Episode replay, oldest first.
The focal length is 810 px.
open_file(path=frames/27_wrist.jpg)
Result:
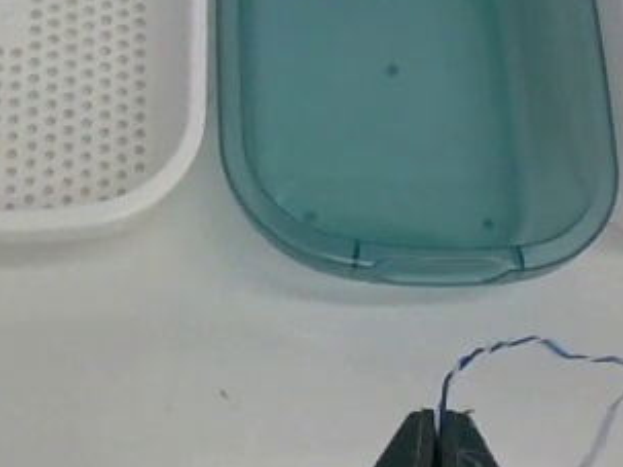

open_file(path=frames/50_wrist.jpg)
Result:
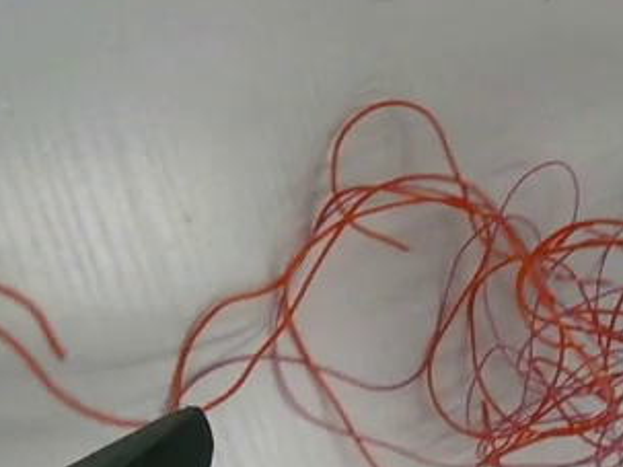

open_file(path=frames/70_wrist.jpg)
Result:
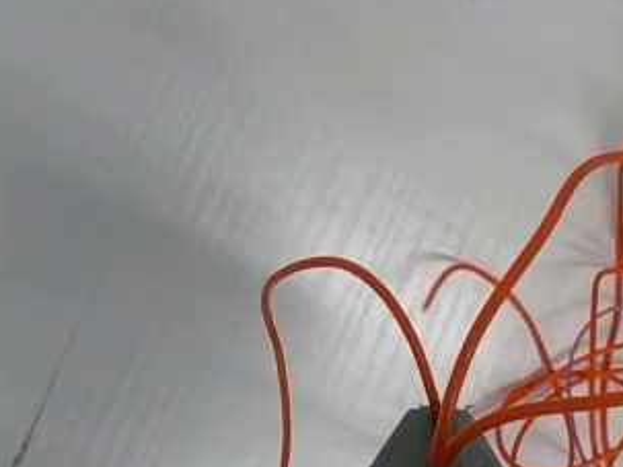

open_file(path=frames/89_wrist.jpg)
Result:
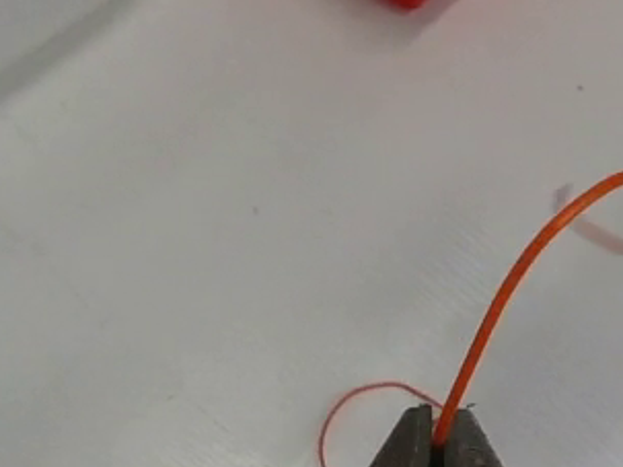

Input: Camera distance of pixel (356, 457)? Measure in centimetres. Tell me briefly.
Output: The camera is 35.8cm from pixel (356, 457).
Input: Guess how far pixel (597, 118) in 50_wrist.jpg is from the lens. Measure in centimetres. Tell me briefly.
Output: The depth is 36.6cm.
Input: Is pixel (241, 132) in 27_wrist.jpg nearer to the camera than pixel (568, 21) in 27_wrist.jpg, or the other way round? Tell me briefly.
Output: Should be pixel (241, 132) in 27_wrist.jpg.
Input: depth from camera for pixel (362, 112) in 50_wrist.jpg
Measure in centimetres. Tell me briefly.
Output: Roughly 30.7cm.
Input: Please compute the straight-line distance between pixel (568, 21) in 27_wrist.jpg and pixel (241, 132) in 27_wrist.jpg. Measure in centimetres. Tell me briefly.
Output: Best guess: 26.0cm.
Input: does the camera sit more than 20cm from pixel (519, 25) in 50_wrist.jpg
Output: yes
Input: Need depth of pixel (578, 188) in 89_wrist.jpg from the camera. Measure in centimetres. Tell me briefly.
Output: It's 44.4cm away.
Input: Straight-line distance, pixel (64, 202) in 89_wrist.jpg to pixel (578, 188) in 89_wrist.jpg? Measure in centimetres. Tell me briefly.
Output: About 26.5cm.
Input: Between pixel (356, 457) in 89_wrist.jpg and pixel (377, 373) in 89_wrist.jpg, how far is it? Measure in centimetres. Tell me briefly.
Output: It comes to 4.1cm.
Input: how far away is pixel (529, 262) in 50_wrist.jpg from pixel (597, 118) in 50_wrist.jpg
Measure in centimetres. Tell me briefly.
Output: About 7.8cm.
